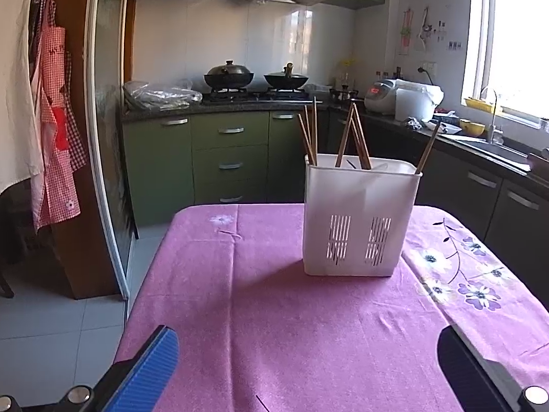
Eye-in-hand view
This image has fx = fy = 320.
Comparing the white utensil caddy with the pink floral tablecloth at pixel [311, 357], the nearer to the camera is the pink floral tablecloth.
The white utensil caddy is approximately 13.7 cm in width.
